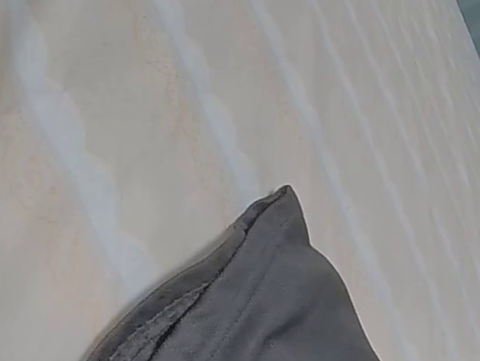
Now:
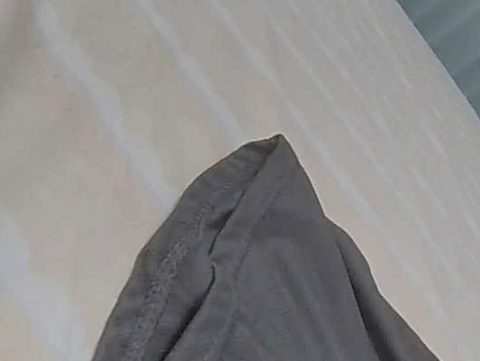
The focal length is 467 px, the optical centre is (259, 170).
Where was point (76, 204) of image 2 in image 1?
[43, 356]
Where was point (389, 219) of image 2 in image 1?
[401, 289]
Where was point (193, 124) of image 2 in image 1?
[206, 205]
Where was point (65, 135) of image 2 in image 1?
[35, 255]
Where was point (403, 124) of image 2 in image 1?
[437, 155]
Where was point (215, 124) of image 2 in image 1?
[233, 198]
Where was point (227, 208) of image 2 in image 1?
[228, 328]
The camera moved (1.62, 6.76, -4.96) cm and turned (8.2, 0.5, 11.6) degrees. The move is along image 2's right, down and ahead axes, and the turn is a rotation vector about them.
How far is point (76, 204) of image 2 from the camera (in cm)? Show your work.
Match in image 1: (43, 356)
Lens distortion: too large to triangulate
Depth by eye ≈ 15.9 cm
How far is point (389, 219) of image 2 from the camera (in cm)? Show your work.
Match in image 1: (401, 289)
Lens distortion: too large to triangulate
Depth by eye ≈ 34.9 cm
